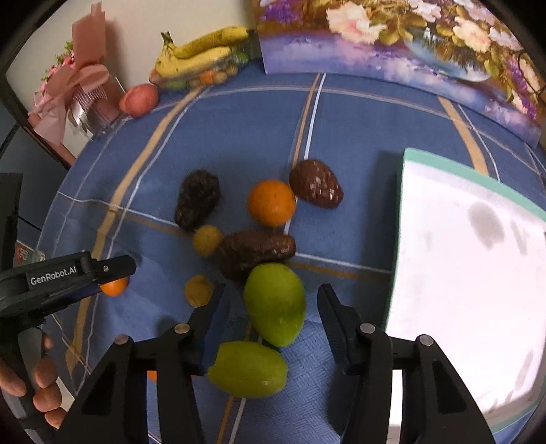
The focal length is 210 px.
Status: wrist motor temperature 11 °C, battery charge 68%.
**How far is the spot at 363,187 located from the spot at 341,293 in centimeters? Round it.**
9 cm.

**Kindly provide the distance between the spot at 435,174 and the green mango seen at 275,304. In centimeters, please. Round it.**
17 cm.

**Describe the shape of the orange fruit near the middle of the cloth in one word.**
Round

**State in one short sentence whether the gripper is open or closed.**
The gripper is open.

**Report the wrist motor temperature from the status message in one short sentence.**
The wrist motor temperature is 11 °C.

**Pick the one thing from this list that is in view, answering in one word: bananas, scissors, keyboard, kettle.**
Bananas

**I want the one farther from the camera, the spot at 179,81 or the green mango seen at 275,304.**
The spot at 179,81.

